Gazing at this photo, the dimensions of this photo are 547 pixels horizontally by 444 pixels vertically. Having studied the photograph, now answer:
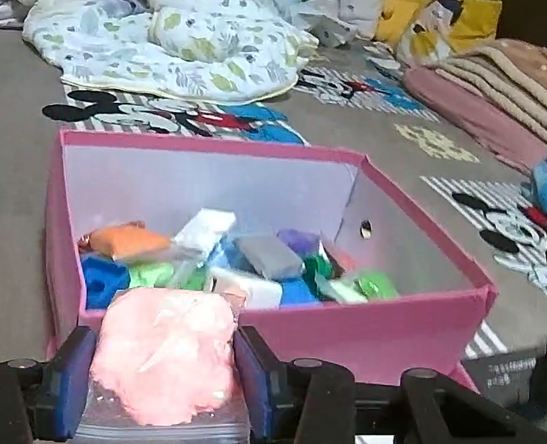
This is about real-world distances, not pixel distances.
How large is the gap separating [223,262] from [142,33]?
2.396ft

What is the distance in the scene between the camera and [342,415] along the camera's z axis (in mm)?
87

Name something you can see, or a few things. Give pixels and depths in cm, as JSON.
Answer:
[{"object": "pink box", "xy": [344, 335], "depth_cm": 29.5}, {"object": "leaf-print blanket", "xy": [168, 47], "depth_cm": 94.9}]

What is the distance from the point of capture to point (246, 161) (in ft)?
1.476

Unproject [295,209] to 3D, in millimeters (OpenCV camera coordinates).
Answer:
(21, -12, 498)

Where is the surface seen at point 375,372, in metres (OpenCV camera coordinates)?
(0.070, 0.098, 0.336)

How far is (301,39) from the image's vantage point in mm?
1001

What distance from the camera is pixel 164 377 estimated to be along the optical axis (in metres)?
0.136

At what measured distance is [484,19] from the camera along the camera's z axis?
59.64 inches

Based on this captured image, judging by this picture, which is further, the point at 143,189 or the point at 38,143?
the point at 38,143

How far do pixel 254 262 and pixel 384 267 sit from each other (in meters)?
0.138

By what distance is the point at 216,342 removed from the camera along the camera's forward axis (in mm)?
148

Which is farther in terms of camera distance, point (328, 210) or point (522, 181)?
point (522, 181)

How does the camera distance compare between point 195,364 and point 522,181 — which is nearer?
point 195,364

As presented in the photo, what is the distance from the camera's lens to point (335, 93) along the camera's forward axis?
1119mm

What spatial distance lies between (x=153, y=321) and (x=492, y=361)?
345mm

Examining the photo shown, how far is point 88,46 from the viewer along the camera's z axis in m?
0.908

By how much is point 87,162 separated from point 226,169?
118 millimetres
